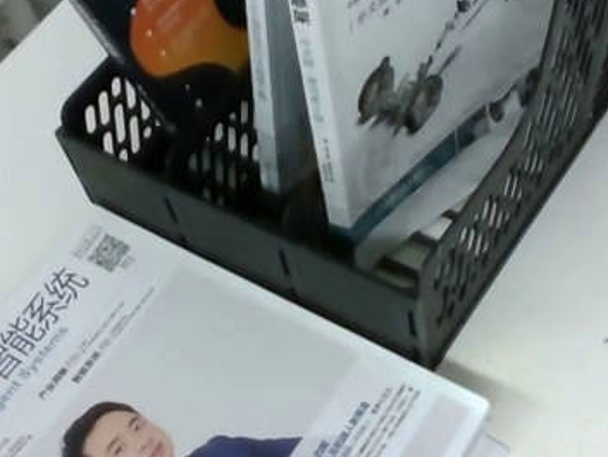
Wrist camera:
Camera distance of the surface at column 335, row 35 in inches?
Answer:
18.8 in.
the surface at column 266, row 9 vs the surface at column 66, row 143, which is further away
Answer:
The surface at column 66, row 143.
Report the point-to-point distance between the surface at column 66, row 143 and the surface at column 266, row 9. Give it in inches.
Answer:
6.8 in.
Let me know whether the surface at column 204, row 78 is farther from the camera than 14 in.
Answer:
Yes.
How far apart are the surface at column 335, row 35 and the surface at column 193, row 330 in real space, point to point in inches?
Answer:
7.9 in.
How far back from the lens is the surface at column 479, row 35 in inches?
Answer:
22.5 in.
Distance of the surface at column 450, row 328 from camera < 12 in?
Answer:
No.
